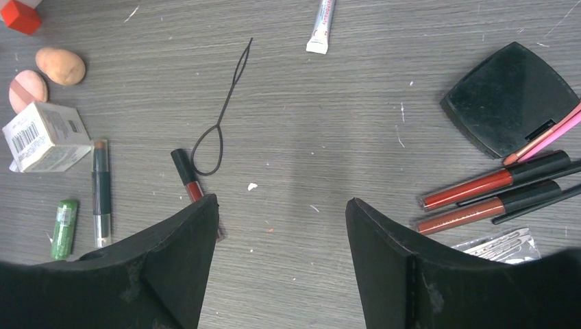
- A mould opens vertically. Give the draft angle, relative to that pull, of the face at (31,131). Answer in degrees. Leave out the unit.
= 89
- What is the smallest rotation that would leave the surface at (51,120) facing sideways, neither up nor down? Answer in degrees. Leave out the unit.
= 0
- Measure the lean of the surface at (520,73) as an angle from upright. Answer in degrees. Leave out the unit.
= 89
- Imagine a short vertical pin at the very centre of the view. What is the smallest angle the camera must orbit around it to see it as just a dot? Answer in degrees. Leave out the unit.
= 15
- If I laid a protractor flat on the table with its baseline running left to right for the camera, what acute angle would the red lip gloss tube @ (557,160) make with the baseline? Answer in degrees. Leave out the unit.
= 21
